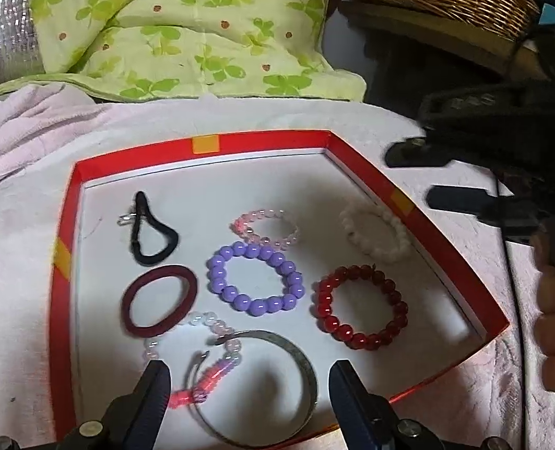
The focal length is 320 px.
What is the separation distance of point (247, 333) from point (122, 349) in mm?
70

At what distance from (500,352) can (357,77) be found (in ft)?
2.031

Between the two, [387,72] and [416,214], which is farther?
[387,72]

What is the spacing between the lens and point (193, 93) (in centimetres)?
52.3

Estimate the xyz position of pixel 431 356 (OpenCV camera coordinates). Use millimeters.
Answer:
(99, 78, 173)

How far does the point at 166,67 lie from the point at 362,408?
26.59 inches

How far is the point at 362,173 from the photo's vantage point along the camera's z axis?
30.9 centimetres

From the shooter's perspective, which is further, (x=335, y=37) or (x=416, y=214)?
(x=335, y=37)

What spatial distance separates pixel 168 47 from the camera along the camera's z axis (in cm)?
60.1

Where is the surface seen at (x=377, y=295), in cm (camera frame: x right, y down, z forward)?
(6.7, 4.5, 20.1)

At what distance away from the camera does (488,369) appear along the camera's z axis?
0.565ft

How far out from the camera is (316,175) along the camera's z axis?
0.313 metres

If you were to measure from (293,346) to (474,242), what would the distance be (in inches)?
9.68

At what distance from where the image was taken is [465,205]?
19.3 cm

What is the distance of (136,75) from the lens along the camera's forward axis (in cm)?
55.4

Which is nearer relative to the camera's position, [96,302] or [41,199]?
[96,302]

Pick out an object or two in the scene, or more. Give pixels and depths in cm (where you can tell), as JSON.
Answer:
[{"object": "silver bangle", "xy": [284, 391]}, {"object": "clasp", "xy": [151, 234], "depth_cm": 21.8}, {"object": "shallow red-rimmed box lid", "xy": [430, 238], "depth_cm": 23.9}]

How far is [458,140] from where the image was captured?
0.461ft
